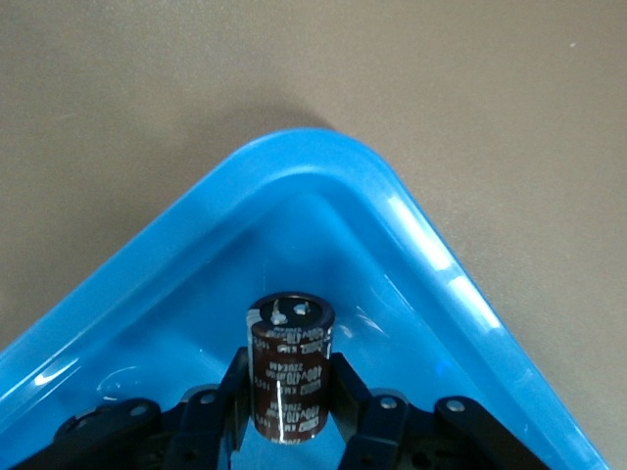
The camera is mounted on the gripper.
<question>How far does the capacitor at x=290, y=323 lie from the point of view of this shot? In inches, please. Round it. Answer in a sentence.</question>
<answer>Relative to the camera, the capacitor at x=290, y=323 sits at a depth of 5 inches.</answer>
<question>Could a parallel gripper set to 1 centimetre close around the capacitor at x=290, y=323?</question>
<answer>No.</answer>
